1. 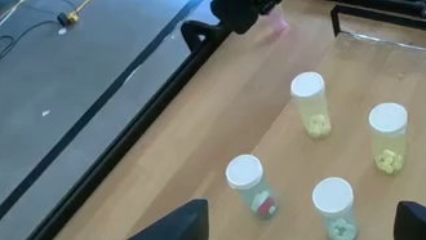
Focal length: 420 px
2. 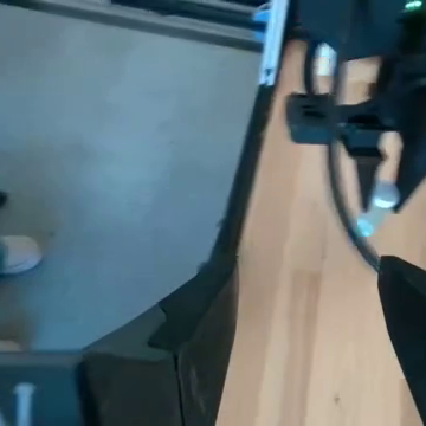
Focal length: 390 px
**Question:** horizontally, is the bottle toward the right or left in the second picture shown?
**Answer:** Right.

